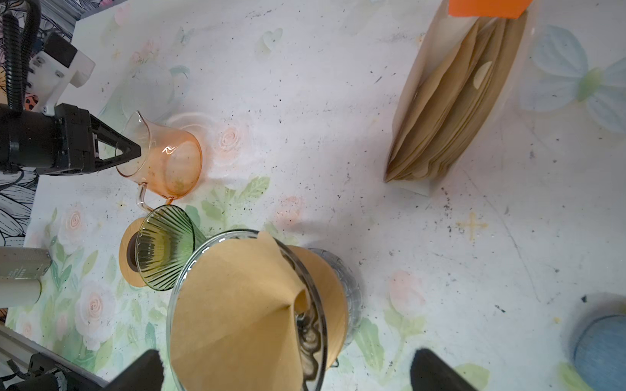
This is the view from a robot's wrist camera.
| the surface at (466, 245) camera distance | 10.6 inches |
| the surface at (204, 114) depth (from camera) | 16.5 inches |
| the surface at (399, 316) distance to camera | 10.7 inches |
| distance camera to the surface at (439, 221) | 11.1 inches |
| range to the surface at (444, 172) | 10.1 inches |
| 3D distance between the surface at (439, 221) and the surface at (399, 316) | 4.0 inches |
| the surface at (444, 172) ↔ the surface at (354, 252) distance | 4.7 inches |
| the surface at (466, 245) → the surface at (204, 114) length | 15.9 inches |
